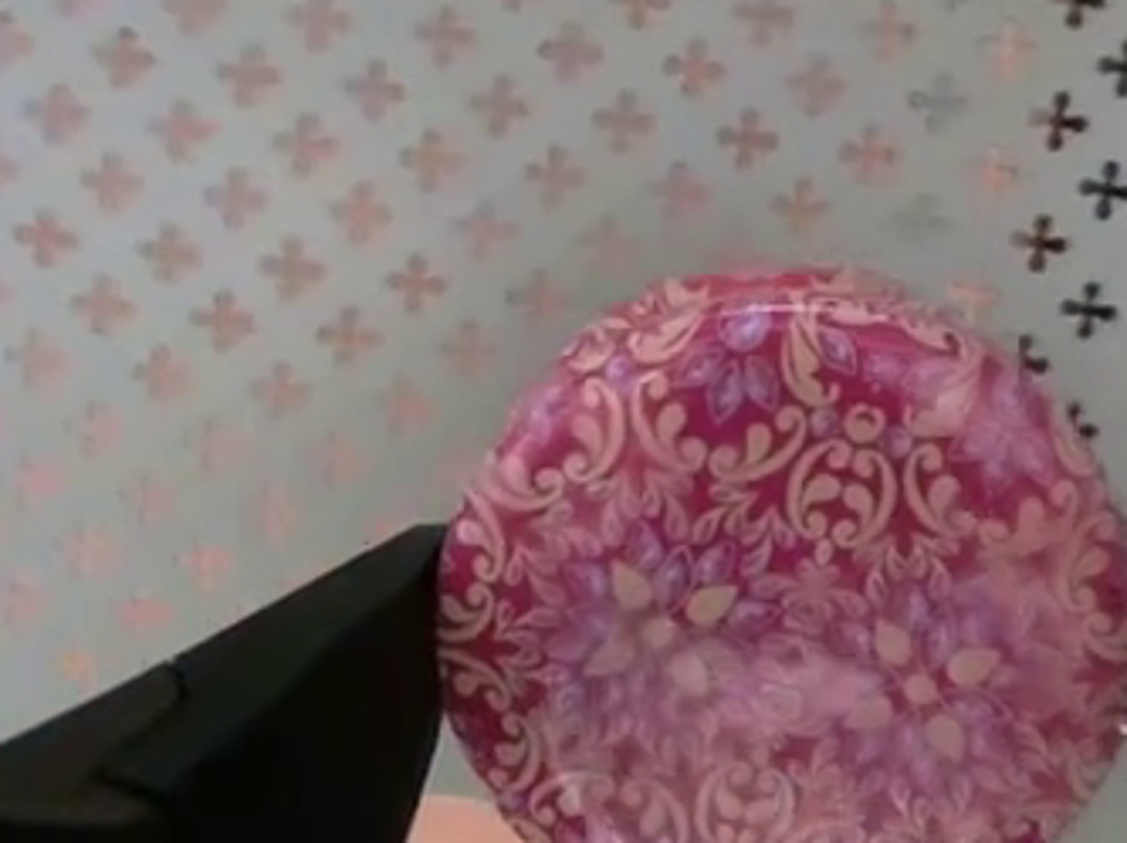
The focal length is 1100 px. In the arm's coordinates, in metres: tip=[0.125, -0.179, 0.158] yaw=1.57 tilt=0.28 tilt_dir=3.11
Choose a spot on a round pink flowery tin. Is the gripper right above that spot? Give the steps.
Round pink flowery tin: at (790, 611)
Spot straight below the gripper: (794, 577)
Error right in the picture ≈ -0.002 m
Error up in the picture ≈ 0.002 m
Picture right, in the arm's axes = (cos(yaw), sin(yaw)) = (cos(1.57), sin(1.57)) = (0.001, 1.000)
Picture up, in the arm's axes = (-sin(yaw), cos(yaw)) = (-1.000, 0.001)
Move = error right × picture right + error up × picture up = -0.002 × (0.001, 1.000) + 0.002 × (-1.000, 0.001) = (-0.002, -0.002) m
New position = tip + move = (0.125, -0.179) + (-0.002, -0.002) = (0.123, -0.181) m
Distance to move = √((-0.002)² + (-0.002)²) = 0.003 m
Lined up (within 0.02 m)? 0.003 < 0.02, so yes
